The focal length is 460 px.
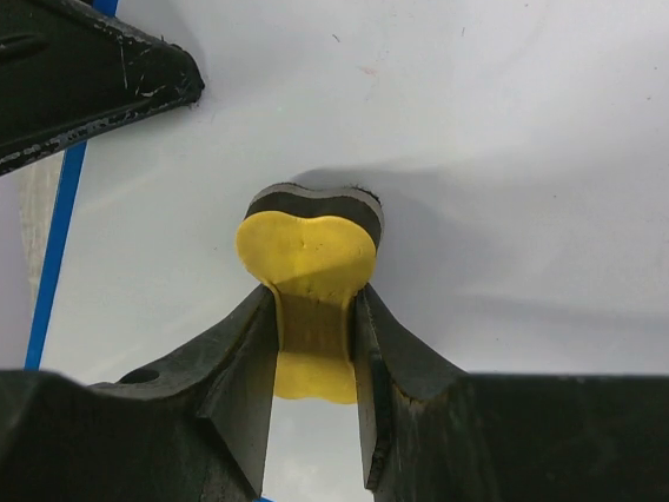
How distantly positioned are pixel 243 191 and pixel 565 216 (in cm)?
9.6

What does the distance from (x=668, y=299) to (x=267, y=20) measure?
140 mm

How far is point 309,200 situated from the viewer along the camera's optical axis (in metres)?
0.113

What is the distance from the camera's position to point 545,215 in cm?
13.3

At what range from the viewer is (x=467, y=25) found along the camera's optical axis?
115 mm

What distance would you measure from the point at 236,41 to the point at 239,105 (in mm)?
17

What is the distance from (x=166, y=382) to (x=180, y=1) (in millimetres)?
99

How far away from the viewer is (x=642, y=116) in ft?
0.384

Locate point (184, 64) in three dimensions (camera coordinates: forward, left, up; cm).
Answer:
(11.8, 3.9, 4.9)

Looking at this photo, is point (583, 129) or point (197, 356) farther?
point (583, 129)

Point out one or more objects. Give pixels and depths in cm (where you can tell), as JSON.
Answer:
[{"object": "board", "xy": [501, 157]}, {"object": "yellow eraser", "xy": [306, 257], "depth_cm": 11.4}]

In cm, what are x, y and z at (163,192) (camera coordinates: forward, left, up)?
(14.6, 5.5, 1.9)

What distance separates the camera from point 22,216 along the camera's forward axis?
606 mm

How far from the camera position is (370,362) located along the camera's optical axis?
8.7 centimetres

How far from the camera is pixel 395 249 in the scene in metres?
0.145

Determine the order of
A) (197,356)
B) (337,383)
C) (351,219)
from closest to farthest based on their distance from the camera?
(197,356), (351,219), (337,383)

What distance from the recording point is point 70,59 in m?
0.106

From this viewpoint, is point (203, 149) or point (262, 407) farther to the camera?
point (203, 149)
